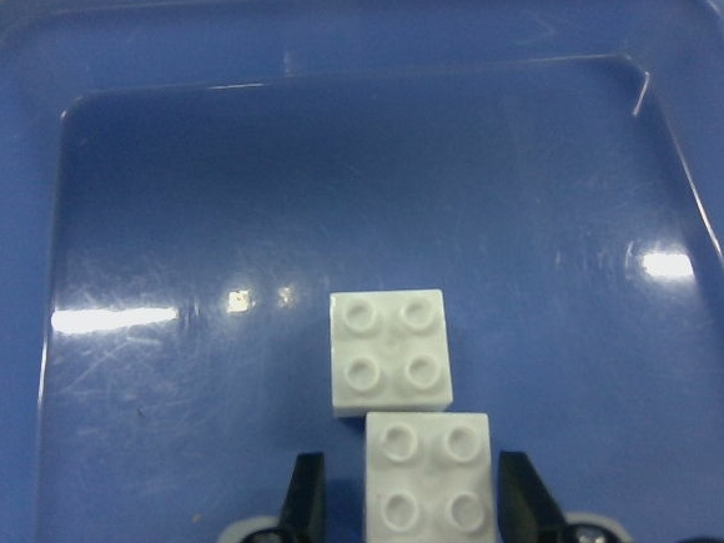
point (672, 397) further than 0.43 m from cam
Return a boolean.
false
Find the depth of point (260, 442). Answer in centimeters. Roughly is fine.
Depth: 16 cm.
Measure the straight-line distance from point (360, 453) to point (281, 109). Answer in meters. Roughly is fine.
That's roughly 0.12 m.
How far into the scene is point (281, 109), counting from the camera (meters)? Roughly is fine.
Point (281, 109) sits about 0.21 m away.
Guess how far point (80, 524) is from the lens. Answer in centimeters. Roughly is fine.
It's roughly 15 cm from the lens.
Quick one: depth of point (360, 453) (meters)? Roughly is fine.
It's roughly 0.16 m from the lens.
